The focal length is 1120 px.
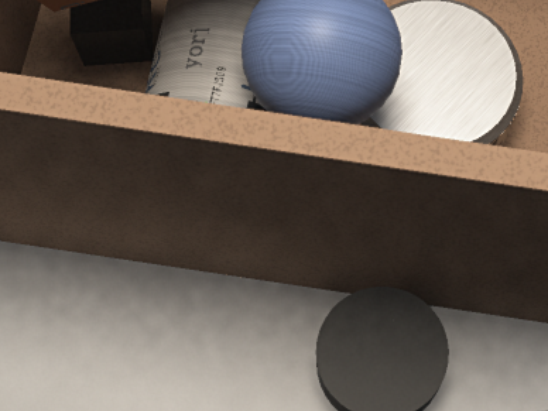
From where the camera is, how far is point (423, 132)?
51.3cm

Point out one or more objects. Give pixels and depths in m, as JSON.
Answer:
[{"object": "cap", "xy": [382, 356], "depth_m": 0.494}, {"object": "ball", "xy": [322, 48], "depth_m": 0.432}, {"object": "block", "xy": [113, 28], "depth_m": 0.538}]

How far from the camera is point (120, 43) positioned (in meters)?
0.550

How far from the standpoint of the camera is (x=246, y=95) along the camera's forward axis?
0.483 meters

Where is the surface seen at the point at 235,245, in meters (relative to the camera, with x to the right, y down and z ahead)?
(-0.016, 0.017, 0.485)

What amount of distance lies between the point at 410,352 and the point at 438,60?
13.8cm

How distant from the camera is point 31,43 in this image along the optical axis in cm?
57.6

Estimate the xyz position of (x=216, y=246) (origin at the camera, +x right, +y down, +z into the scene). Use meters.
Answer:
(-0.024, 0.018, 0.492)

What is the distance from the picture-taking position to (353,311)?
0.501 metres

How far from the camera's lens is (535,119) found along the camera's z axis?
55.0cm

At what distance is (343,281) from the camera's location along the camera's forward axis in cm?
51.1

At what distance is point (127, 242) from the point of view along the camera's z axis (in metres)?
0.510
